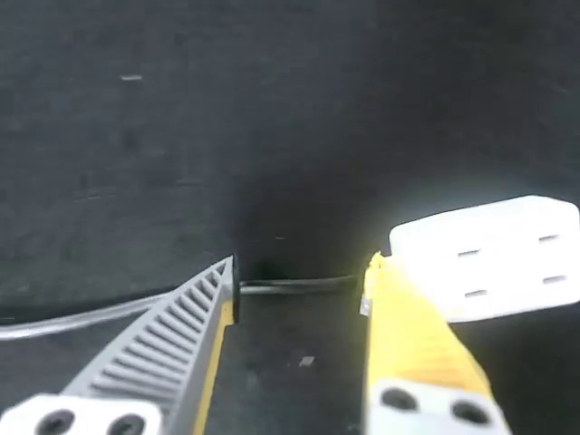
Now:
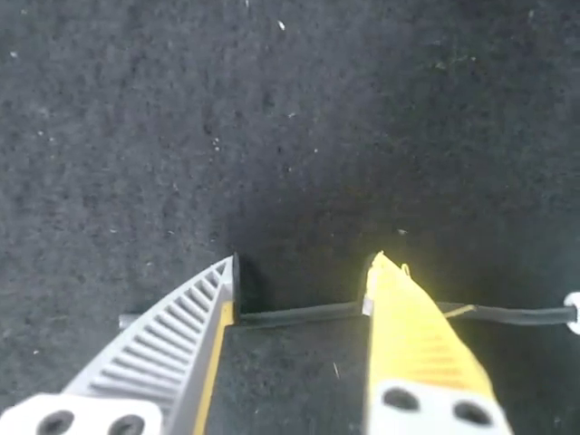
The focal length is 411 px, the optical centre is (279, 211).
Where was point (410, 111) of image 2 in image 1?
[275, 136]
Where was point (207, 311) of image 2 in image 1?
on the gripper
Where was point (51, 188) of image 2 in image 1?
out of view
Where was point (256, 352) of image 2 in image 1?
hidden
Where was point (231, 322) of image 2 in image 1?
on the gripper
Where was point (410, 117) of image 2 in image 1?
[277, 142]
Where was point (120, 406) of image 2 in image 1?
on the gripper
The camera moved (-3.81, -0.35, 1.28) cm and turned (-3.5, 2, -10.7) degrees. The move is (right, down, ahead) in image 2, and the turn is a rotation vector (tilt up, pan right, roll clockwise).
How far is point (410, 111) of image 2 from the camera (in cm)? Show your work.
In image 1: (275, 136)
Lens distortion: small
Without the rotation = (275, 136) rotated by (3.5, -2, 10.7) degrees = (277, 109)
Parallax in x = 277 - 410 = -133 px
Pixels from centre = 277 - 279 = -2 px
Depth = (focal length * move right - pixels from centre * move ahead) / parallax = (411 * (-3.81) - (-2) * 1.28) / (-133) = (-1565.91 - (-2.56)) / (-133) = -1563.35 / (-133) = 11.8 cm
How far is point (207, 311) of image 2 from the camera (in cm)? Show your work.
In image 1: it moves with the camera, so can't triangulate
Depth ~ 10.2 cm
